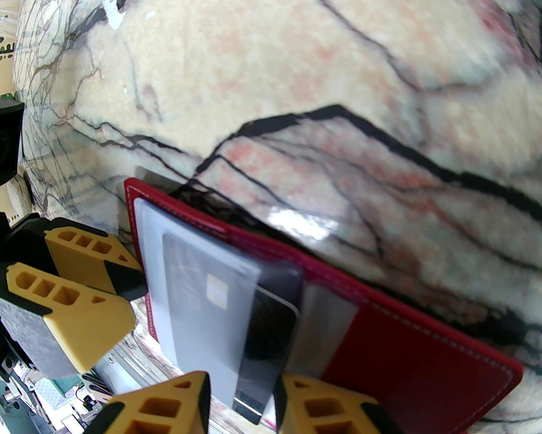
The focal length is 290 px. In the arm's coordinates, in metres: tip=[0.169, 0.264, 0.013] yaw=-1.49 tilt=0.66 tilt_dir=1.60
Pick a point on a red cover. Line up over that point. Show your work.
Red cover: at (435, 379)
Spot straight below the gripper: (251, 360)
Error right in the image ≈ 0.058 m
Error up in the image ≈ 0.021 m (measured in the arm's xy plane; from this camera angle, the point appears below the landing spot)
Image right, in the arm's axes = (cos(yaw), sin(yaw)) = (cos(-1.49), sin(-1.49)) = (0.081, -0.997)
Image up, in the arm's axes = (-sin(yaw), cos(yaw)) = (0.997, 0.081)
Move = error right × image right + error up × image up = 0.058 × (0.081, -0.997) + 0.021 × (0.997, 0.081) = (0.026, -0.056) m
New position = tip + move = (0.169, 0.264) + (0.026, -0.056) = (0.195, 0.208) m
Length of the move = √(0.026² + (-0.056)²) = 0.062 m
Lined up before moving (within 0.02 m)? 0.062 ≥ 0.02, so no
